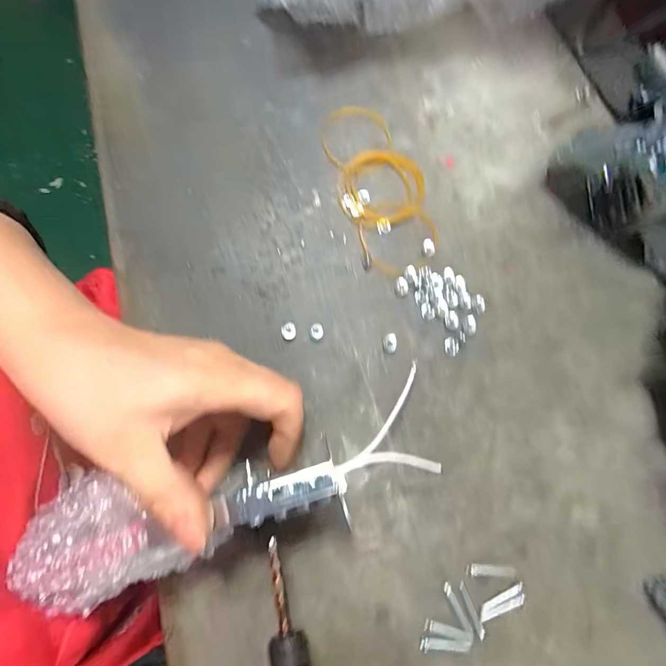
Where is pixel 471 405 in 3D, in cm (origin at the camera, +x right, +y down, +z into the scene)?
(8.9, 4.7, 23.6)

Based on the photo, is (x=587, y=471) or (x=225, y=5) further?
(x=225, y=5)

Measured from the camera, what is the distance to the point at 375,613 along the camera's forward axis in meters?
0.21

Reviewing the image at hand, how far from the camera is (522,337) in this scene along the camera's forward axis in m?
0.25

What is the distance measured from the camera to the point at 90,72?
0.27m

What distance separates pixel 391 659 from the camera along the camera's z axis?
20.4 cm

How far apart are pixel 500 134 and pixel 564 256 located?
10.6cm

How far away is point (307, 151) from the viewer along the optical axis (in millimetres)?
266

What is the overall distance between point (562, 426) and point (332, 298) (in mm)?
169

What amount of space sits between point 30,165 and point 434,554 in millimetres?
1418

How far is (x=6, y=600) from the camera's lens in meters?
0.17

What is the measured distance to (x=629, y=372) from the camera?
0.784ft

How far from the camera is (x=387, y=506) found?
222 millimetres

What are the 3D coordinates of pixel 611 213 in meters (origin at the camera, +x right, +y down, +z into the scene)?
(0.198, -0.085, 0.260)

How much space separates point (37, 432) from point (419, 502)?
0.22 metres

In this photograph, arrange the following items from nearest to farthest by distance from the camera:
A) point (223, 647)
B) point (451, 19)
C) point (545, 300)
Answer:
point (223, 647), point (545, 300), point (451, 19)

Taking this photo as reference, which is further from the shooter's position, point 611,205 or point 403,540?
point 611,205

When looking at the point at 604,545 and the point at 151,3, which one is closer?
the point at 604,545

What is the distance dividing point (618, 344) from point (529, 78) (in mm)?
217

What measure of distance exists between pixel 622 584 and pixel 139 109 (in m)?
0.45

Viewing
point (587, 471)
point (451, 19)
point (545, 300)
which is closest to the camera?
point (587, 471)

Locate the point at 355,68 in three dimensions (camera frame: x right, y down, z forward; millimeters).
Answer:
(18, -207, 286)

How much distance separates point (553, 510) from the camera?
224 millimetres
